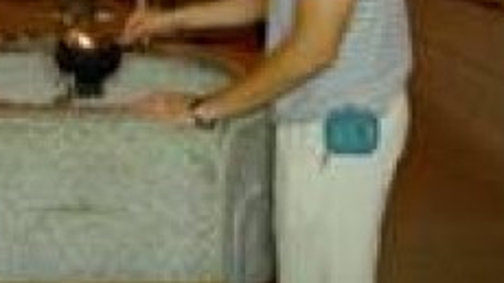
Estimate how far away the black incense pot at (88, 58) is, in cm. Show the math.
Edge pixels: (86, 30), (86, 98)
True size ≈ 15.2 cm
Size in pixels = 98 - 30 = 68 px
Focal length ≈ 1720 px
Distance = focal length · true size / size in pixels = 1720 · 15.2 / 68 = 384.5 cm
